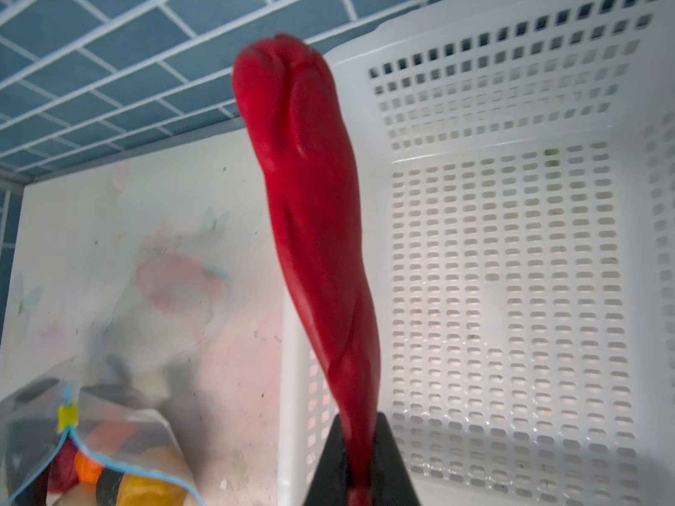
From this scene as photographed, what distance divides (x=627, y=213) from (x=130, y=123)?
1.974 feet

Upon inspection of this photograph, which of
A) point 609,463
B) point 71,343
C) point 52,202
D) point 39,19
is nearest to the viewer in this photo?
point 609,463

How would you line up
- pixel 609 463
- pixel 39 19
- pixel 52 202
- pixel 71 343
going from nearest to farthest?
pixel 609 463 < pixel 39 19 < pixel 71 343 < pixel 52 202

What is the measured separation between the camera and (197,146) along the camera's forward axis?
1.380ft

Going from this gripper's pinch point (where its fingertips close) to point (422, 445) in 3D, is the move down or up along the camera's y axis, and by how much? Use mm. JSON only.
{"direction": "down", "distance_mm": 103}

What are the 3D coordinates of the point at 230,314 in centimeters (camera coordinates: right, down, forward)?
(-12.7, 7.1, 35.0)

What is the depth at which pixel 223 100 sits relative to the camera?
39.5cm

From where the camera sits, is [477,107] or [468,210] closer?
[477,107]

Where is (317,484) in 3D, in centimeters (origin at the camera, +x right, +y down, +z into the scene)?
(-0.5, 5.0, 6.4)

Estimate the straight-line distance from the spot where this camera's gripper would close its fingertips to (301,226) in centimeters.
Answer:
6.4

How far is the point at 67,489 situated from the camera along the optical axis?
1.135ft

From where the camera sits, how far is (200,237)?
15.44 inches

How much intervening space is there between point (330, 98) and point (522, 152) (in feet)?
0.737

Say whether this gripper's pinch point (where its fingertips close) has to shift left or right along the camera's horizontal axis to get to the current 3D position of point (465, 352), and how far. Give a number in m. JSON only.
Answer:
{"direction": "right", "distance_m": 0.104}

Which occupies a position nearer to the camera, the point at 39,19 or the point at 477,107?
the point at 477,107

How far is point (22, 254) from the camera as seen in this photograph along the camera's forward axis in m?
0.587

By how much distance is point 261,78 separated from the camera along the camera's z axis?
0.077 metres

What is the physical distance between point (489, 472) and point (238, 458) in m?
0.257

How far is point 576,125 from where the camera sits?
0.216 metres

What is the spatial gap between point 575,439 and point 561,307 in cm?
9.0

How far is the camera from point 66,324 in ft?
1.610

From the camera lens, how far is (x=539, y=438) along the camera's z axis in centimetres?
20.1

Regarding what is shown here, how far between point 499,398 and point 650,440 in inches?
3.59

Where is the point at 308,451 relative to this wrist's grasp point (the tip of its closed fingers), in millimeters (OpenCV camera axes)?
(-24, 68, 92)

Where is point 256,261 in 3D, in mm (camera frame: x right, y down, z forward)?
(-95, 11, 346)

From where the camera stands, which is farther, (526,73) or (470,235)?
(470,235)

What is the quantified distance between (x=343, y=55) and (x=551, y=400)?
283 millimetres
